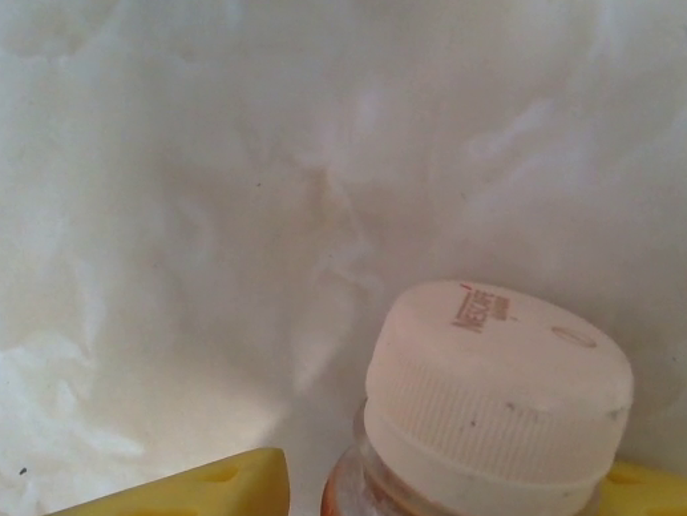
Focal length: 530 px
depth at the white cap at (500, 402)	0.057 metres
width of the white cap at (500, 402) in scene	0.032 metres
